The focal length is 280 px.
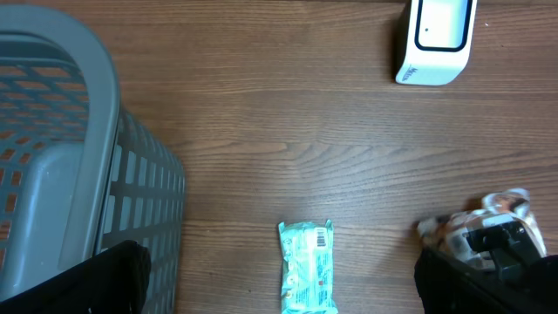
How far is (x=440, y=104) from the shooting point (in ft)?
1.470

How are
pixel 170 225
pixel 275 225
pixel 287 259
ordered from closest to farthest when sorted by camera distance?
1. pixel 170 225
2. pixel 287 259
3. pixel 275 225

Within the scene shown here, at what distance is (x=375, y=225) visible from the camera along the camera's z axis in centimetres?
41.6

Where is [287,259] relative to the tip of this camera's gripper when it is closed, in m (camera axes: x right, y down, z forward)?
(0.010, 0.105, 0.293)

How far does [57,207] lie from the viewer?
41.4 centimetres

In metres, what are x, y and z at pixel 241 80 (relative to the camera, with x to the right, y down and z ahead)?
(-0.064, -0.126, 0.460)

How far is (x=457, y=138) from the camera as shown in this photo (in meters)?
0.438

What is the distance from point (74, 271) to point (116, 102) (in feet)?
0.380

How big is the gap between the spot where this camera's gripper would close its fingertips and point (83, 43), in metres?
0.168

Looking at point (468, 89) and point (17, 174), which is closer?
point (17, 174)

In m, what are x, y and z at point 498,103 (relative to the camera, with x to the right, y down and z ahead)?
(0.348, -0.088, 0.447)

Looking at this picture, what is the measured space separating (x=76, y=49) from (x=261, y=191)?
301 millimetres

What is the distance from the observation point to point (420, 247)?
1.343ft

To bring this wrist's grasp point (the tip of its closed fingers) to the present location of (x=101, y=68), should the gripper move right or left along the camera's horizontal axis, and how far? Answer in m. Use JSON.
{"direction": "left", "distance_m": 0.101}

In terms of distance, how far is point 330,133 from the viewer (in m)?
0.442

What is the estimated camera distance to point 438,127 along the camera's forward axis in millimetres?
441

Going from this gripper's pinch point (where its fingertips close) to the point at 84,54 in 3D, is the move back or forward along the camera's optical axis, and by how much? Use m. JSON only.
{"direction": "forward", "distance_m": 0.068}

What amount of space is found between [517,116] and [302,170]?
0.351m

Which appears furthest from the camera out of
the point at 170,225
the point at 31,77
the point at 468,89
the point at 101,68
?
the point at 468,89

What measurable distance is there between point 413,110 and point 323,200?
0.203m

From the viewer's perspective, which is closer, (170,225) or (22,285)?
(170,225)

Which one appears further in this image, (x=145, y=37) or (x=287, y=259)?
(x=145, y=37)

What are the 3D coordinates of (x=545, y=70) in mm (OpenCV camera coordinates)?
(430, -143, 456)

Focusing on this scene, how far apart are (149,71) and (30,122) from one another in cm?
18.4

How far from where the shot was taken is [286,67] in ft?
1.519

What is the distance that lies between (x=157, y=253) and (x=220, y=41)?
34.6 centimetres

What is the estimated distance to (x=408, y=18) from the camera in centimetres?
40.0
